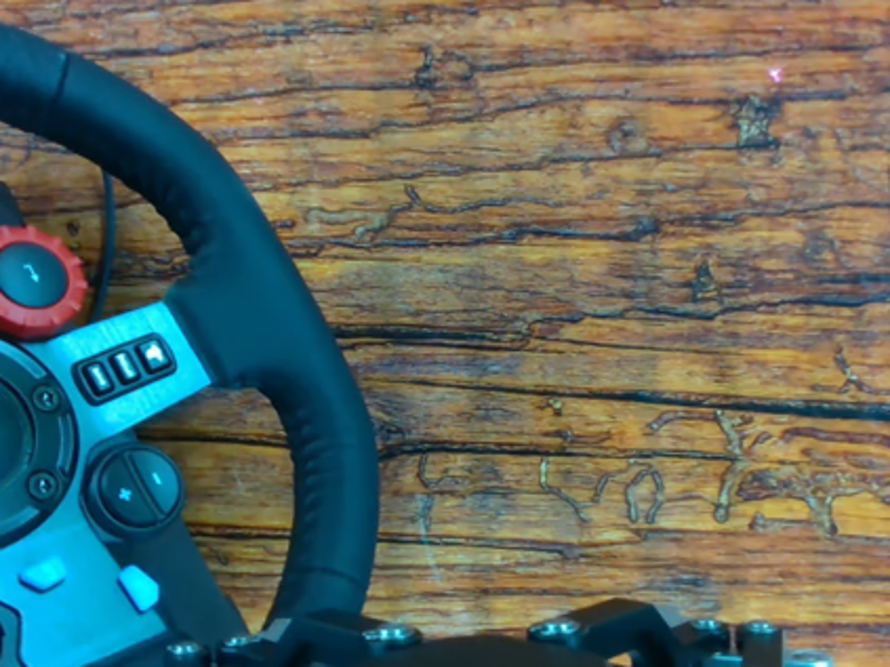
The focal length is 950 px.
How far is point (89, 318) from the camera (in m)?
0.440
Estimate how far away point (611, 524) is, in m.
0.450
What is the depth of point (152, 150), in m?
0.337
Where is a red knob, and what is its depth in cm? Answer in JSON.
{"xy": [26, 287], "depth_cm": 29.9}
